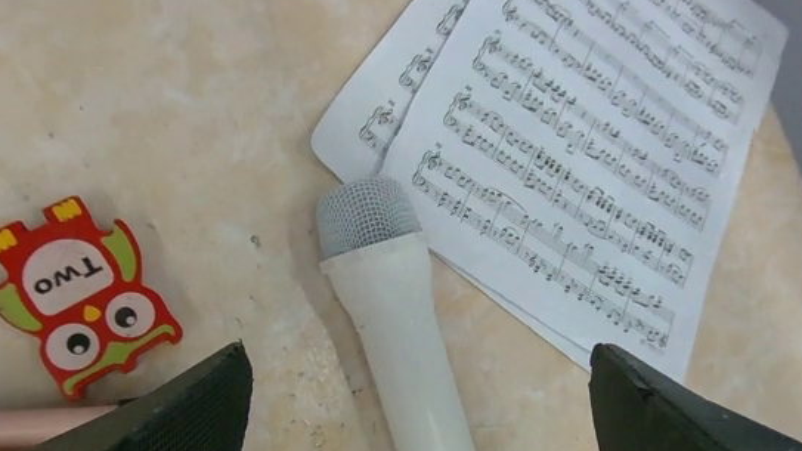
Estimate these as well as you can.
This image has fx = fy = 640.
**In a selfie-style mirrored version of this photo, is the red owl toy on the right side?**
Yes

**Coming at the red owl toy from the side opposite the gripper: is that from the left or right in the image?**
Left

